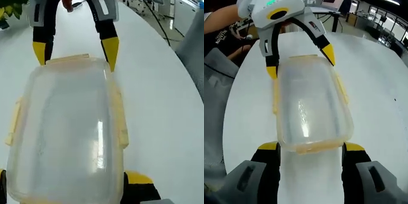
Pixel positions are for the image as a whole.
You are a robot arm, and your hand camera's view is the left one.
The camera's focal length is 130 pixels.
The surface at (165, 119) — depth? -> 19.2 centimeters
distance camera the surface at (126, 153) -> 16.5 centimeters
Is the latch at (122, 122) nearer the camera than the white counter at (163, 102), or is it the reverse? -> the latch
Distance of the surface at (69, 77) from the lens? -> 17.2 centimeters
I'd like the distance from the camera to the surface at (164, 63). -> 26.9 centimeters
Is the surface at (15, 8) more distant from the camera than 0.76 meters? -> no
